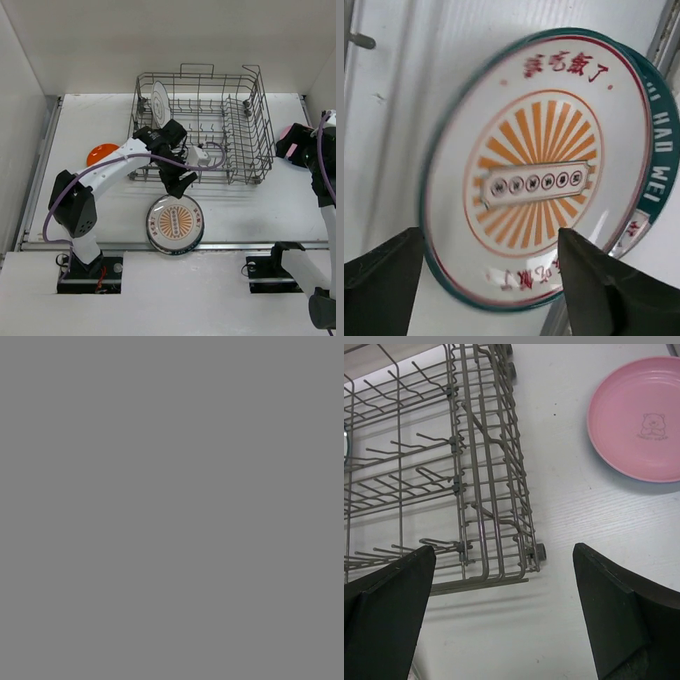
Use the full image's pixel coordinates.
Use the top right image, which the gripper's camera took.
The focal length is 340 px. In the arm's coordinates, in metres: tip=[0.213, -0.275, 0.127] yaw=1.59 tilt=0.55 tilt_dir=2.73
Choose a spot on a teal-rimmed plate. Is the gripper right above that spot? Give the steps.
Teal-rimmed plate: at (662, 171)
Going straight down, the gripper lands at: (462, 175)
Gap right in the image ≈ 0.167 m
Gap up in the image ≈ -0.018 m
Image right, in the arm's axes = (cos(yaw), sin(yaw)) = (cos(1.59), sin(1.59)) = (-0.019, 1.000)
Image up, in the arm's axes = (-sin(yaw), cos(yaw)) = (-1.000, -0.019)
Move = gap right × image right + gap up × image up = 0.167 × (-0.019, 1.000) + (-0.018) × (-1.000, -0.019) = (0.015, 0.167) m
New position = tip + move = (0.213, -0.275) + (0.015, 0.167) = (0.228, -0.108) m
Distance to move = √(0.015² + 0.167²) = 0.168 m
Lined up (within 0.02 m)? 0.168 ≥ 0.02, so no
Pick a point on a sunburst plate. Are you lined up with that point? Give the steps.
Sunburst plate: at (539, 179)
Going straight down, the gripper lands at: (462, 175)
Gap right in the image ≈ 0.055 m
Gap up in the image ≈ -0.009 m
Image right, in the arm's axes = (cos(yaw), sin(yaw)) = (cos(1.59), sin(1.59)) = (-0.019, 1.000)
Image up, in the arm's axes = (-sin(yaw), cos(yaw)) = (-1.000, -0.019)
Move = gap right × image right + gap up × image up = 0.055 × (-0.019, 1.000) + (-0.009) × (-1.000, -0.019) = (0.008, 0.055) m
New position = tip + move = (0.213, -0.275) + (0.008, 0.055) = (0.221, -0.220) m
Distance to move = √(0.008² + 0.055²) = 0.056 m
Lined up (within 0.02 m)? 0.056 ≥ 0.02, so no
